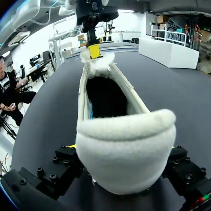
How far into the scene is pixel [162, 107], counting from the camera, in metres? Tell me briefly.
In this image, the depth of pixel [162, 107] is roughly 0.182 metres.
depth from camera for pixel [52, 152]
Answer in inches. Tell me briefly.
Pixel [52, 152] has a depth from the camera of 5.6 inches.
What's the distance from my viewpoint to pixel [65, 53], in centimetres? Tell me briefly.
The distance between the lens and pixel [65, 53] is 347.0 centimetres.
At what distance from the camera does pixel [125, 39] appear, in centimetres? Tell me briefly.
The camera is separated from pixel [125, 39] by 309.9 centimetres.
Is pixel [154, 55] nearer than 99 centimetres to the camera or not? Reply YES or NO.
YES.
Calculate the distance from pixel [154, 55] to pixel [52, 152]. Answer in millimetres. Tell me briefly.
The distance from pixel [154, 55] to pixel [52, 152] is 647 millimetres.
